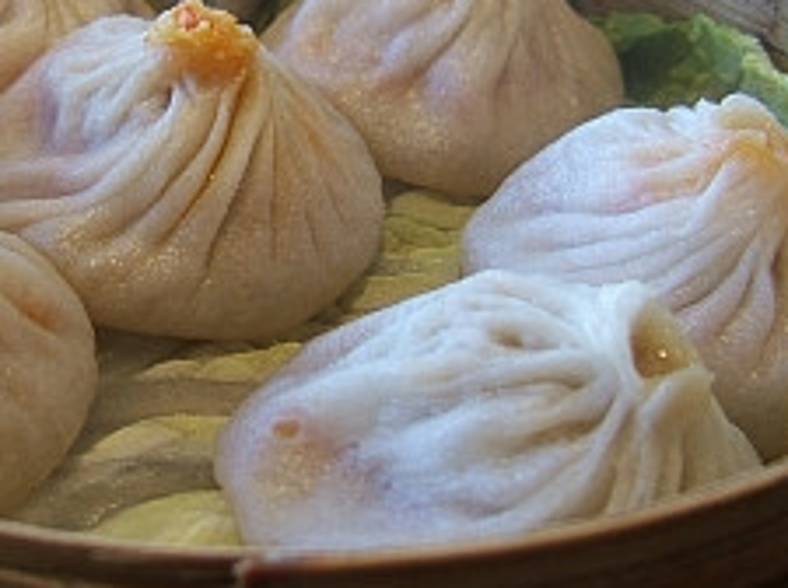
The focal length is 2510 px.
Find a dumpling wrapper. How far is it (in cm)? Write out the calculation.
Location: (474, 421)
Endpoints: (215, 463), (712, 386)
Size in pixels = √((712 − 215)² + (463 − 386)²) = 503 px
Real size ≈ 5.9 cm
Depth = focal length × real size / size in pixels = 2510 × 5.9 / 503 = 29.4 cm
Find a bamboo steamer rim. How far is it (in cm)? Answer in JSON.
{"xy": [288, 561], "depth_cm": 24.4}
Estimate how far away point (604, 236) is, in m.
0.330
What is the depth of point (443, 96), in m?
0.364
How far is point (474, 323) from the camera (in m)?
0.300
